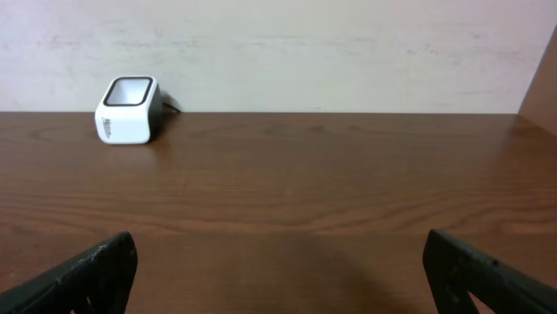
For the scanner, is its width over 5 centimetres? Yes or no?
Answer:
Yes
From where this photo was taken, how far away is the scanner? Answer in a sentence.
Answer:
The camera is separated from the scanner by 45.7 centimetres.
